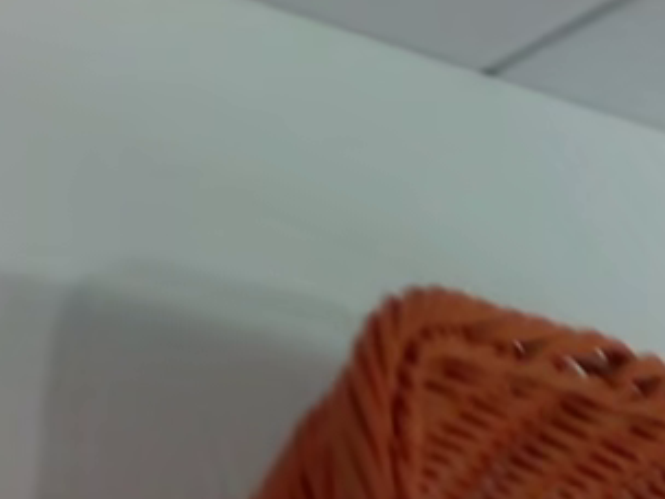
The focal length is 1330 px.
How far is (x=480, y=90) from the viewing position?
468mm

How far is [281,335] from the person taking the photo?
0.36m

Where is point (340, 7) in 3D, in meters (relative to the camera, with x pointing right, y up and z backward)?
(0.002, 0.074, -0.406)

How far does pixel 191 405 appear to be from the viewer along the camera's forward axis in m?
0.33

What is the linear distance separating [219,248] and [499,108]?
0.504ft

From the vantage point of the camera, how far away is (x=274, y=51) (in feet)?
1.32

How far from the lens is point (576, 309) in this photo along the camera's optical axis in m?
0.46

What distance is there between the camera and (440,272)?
420 mm

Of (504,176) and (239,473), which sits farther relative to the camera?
(504,176)

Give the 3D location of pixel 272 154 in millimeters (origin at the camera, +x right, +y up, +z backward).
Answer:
(-17, 28, -386)

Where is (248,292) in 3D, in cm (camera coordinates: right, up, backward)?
(-2.3, -1.2, -35.9)

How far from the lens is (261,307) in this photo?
0.36 metres

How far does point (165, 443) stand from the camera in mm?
321

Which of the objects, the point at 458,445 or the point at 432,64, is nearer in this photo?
the point at 458,445

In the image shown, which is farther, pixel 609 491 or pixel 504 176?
pixel 504 176

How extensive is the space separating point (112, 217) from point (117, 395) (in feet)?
0.15

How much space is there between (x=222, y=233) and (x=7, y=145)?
67 mm

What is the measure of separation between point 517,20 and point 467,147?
4.8cm

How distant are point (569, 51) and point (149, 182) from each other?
0.17 m

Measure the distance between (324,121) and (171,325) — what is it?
9.9cm

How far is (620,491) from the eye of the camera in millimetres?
347
